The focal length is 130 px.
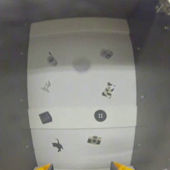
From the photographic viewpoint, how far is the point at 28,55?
1.363ft

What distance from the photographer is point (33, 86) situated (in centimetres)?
40.2

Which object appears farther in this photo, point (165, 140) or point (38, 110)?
point (38, 110)

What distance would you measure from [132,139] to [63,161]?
249 mm

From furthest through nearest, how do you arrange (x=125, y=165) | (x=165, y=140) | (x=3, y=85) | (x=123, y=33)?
(x=123, y=33), (x=125, y=165), (x=3, y=85), (x=165, y=140)

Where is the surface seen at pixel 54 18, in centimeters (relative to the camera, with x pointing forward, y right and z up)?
(42.6, -10.6, 28.9)

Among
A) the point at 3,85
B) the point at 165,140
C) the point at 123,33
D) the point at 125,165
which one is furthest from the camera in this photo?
the point at 123,33

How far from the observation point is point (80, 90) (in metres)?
0.401

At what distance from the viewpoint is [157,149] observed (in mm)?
228

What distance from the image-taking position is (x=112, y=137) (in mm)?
377

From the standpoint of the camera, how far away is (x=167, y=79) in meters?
0.227

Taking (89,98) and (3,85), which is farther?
(89,98)

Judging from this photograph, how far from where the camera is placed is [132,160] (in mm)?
352

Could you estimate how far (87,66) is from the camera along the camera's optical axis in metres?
0.414

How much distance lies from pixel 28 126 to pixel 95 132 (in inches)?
8.32

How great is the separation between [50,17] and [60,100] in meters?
0.343

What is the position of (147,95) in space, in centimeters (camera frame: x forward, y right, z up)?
(31.5, 16.1, -2.5)

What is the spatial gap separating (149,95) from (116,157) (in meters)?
0.254

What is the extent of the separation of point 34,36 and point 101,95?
335 mm

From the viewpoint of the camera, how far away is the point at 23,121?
343mm

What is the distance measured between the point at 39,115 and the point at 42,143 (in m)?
0.106

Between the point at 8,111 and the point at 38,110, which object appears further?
the point at 38,110

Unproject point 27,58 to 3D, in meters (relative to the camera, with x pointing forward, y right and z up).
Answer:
(0.414, -0.188, 0.108)
